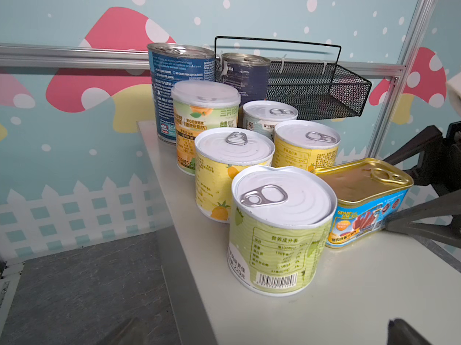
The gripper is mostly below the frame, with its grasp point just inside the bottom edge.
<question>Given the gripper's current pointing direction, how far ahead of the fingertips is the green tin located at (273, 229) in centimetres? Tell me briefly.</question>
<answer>Roughly 5.9 cm ahead of the tips.</answer>
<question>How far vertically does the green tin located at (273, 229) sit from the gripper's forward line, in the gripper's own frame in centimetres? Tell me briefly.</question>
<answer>The green tin located at (273, 229) is 0.5 cm up.</answer>
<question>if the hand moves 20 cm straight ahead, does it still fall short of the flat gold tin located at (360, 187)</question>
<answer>No.</answer>
